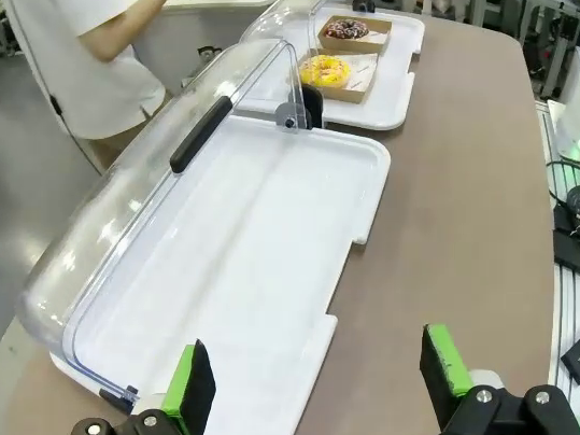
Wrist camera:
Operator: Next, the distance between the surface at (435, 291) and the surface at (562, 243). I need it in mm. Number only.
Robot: 422
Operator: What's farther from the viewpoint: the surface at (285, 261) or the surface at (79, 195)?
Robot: surface at (79, 195)
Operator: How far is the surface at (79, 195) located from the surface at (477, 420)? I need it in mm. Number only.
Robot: 1994
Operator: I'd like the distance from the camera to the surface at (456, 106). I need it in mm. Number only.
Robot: 698
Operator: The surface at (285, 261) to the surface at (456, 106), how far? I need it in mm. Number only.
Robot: 488
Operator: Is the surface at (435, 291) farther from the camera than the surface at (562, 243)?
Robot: no
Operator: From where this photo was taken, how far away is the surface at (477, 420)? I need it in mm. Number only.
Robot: 78
